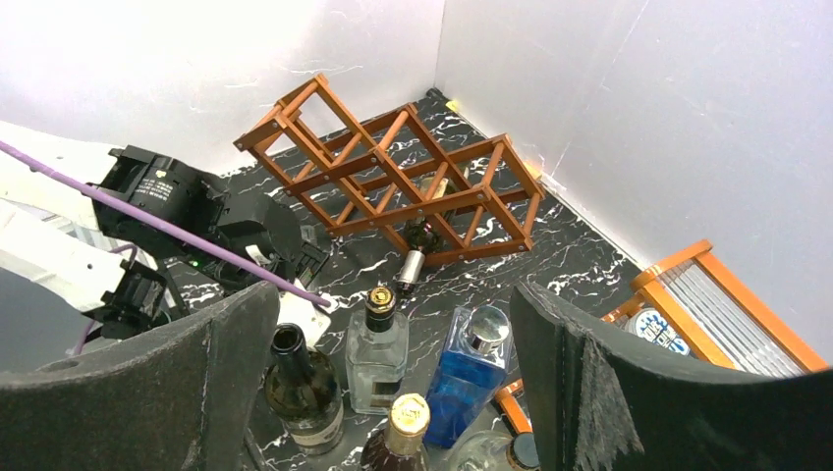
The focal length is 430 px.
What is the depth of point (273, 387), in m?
0.388
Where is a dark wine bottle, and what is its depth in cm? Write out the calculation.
Location: (302, 388)
Endpoints: (272, 408), (333, 368)
Apparent size = √((333 − 272)² + (408 − 368)²) = 73 px
True size ≈ 6.6 cm
Distance = focal length × true size / apparent size = 430 × 6.6 / 73 = 38.9 cm
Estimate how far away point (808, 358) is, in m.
0.369
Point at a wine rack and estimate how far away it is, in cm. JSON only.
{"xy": [490, 200], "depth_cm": 52.3}
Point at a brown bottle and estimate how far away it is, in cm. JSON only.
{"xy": [394, 451], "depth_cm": 30.3}
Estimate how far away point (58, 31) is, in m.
0.563
